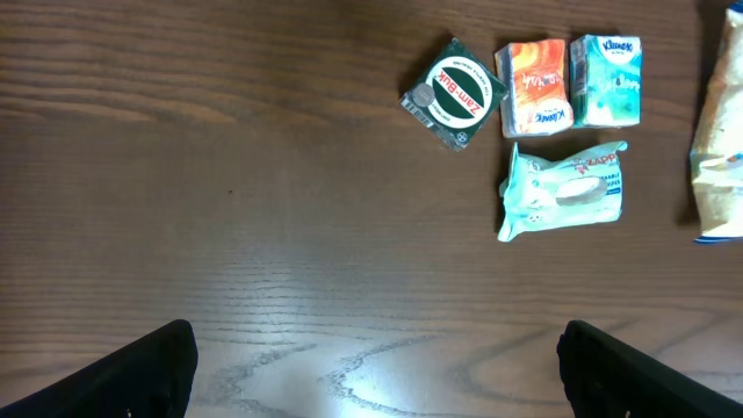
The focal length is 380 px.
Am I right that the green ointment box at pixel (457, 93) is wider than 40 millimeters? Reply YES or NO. YES
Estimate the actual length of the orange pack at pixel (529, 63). 72 millimeters
